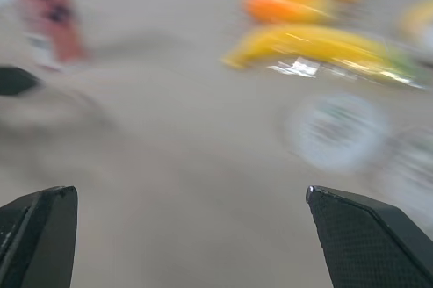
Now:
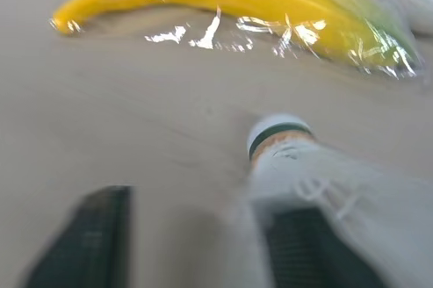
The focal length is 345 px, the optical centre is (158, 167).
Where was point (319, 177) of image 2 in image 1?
[337, 119]
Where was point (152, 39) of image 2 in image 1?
[270, 72]
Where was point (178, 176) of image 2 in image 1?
[279, 123]
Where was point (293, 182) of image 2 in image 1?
[326, 121]
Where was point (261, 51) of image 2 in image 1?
[330, 77]
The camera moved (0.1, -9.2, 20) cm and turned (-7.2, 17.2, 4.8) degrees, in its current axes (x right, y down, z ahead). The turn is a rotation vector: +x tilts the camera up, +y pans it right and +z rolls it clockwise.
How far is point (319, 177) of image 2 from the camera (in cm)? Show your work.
Same point in image 1: (337, 119)
Lens distortion: small
Corrected for the turn = (337, 119) rotated by (7.2, -17.2, -4.8) degrees = (217, 71)
Shift in y = 71 − 177 = -106 px
Pixels from centre = 71 − 167 = -96 px
Depth = (focal length × move down − pixels from centre × move ahead) ÷ shift = (345 × (-9.2) − (-96) × 20) ÷ (-106) = (-3174 − (-1920)) ÷ (-106) = -1254 ÷ (-106) = 11.8 cm
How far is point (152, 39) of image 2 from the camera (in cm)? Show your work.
Same point in image 1: (270, 72)
Lens distortion: small
Corrected for the turn = (270, 72) rotated by (7.2, -17.2, -4.8) degrees = (155, 24)
Shift in y = 24 − 39 = -15 px
Pixels from centre = 24 − 167 = -143 px
Depth = (focal length × move down − pixels from centre × move ahead) ÷ shift = (345 × (-9.2) − (-143) × 20) ÷ (-15) = (-3174 − (-2860)) ÷ (-15) = -314 ÷ (-15) = 20.9 cm
